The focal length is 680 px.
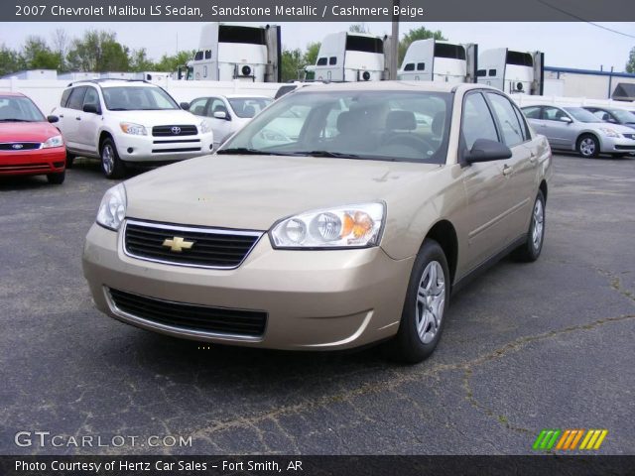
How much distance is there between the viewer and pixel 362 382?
11.8 feet

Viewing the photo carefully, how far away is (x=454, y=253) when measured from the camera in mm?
4215

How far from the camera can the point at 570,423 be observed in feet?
10.4

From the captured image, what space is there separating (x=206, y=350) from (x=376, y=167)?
1.50 meters

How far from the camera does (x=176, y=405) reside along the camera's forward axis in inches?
131

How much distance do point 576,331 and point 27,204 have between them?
7.81 m

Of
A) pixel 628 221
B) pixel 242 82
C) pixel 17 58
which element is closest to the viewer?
pixel 628 221

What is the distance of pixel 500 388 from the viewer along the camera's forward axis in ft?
11.7

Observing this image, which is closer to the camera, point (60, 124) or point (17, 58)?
point (60, 124)

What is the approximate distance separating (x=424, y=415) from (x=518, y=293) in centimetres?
243

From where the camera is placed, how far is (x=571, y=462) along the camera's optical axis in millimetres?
2852

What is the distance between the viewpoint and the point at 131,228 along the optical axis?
3588mm

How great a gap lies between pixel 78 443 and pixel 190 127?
1011cm

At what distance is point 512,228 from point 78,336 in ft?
11.1

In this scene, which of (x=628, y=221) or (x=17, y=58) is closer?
(x=628, y=221)

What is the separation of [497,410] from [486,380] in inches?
14.2

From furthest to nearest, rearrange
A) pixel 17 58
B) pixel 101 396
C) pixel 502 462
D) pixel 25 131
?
pixel 17 58
pixel 25 131
pixel 101 396
pixel 502 462

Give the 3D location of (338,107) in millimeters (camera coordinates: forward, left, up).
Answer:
(4844, -153, 934)

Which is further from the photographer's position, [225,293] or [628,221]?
[628,221]

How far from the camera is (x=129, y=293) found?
3.50m

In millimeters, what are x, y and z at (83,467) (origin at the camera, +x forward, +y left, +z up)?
(2795, 965, -949)

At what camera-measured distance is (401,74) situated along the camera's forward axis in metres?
26.9

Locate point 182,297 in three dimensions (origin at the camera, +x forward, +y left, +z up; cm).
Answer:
(328, 66, -29)
